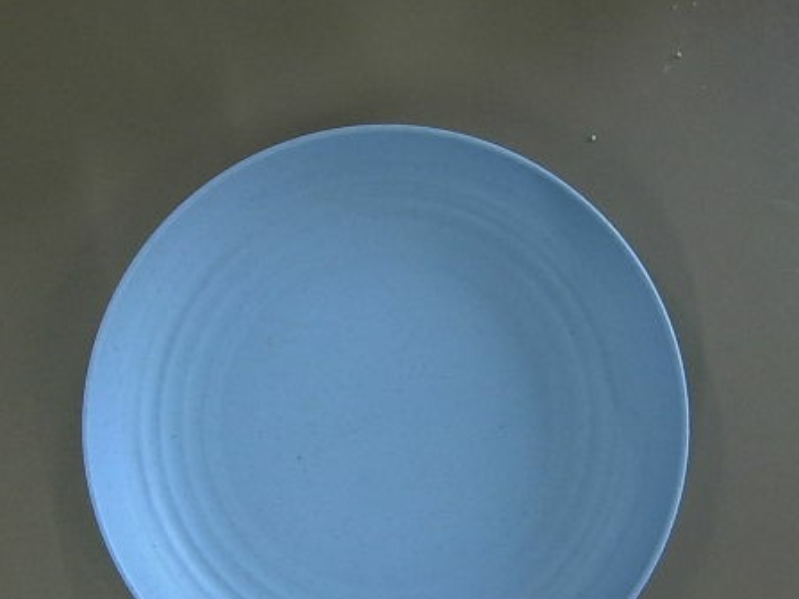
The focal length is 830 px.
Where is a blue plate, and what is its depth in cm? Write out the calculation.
Location: (386, 421)
Endpoints: (84, 426), (687, 426)
Size in the image = 687 − 84 = 603 px
Real size ≈ 23.1 cm
Depth = focal length × real size ÷ size in the image = 830 × 23.1 ÷ 603 = 31.8 cm
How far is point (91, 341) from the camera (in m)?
0.335
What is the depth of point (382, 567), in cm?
33.2
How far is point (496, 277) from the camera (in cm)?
33.2
